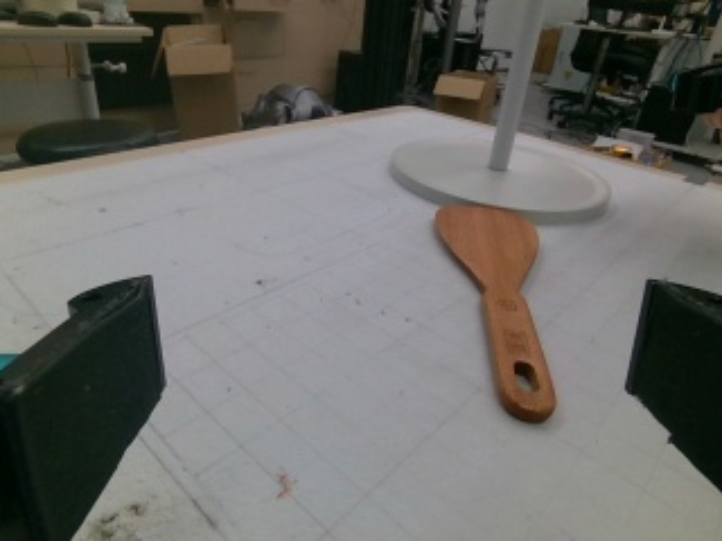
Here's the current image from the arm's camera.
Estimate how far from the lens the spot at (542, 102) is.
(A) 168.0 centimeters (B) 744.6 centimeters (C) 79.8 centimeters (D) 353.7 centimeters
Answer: D
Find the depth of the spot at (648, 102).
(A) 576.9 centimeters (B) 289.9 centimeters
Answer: B
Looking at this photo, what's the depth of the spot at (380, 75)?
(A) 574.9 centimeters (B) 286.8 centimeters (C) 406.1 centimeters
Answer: B
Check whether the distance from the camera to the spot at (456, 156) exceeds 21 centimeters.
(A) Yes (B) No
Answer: A
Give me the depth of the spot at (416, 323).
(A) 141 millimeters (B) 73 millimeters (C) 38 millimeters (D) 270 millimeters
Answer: D
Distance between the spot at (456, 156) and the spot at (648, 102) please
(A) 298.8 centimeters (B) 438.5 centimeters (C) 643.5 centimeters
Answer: A
